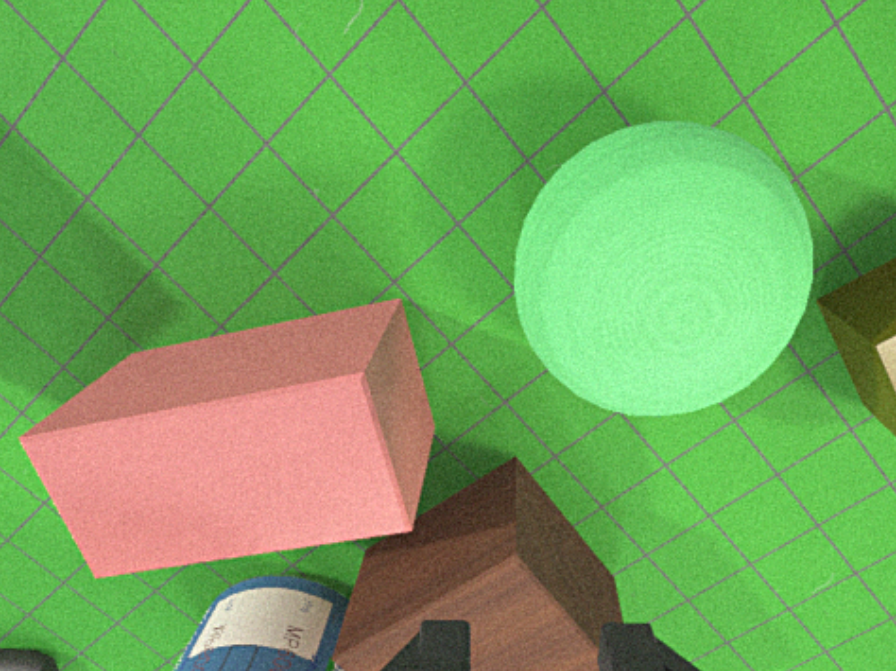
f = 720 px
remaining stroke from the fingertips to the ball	0.037 meters
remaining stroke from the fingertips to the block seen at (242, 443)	0.044 meters
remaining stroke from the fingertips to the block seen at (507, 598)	0.045 meters
